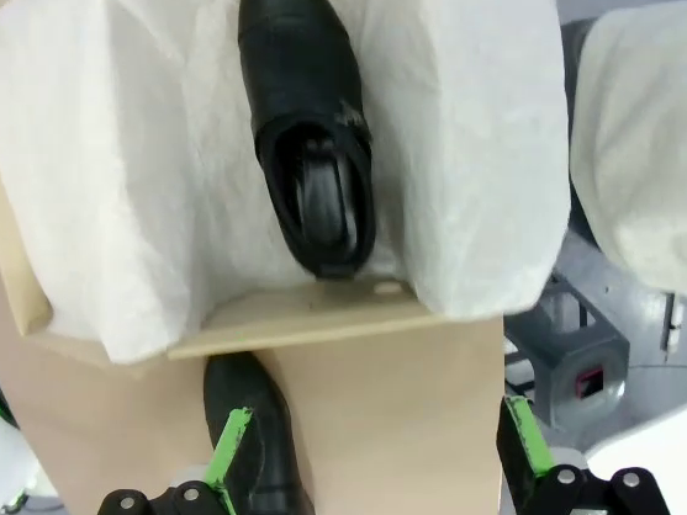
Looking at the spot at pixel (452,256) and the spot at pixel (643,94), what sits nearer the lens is the spot at pixel (452,256).
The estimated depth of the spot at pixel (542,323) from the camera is 1141 millimetres.
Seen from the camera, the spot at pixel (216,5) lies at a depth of 340 millimetres.
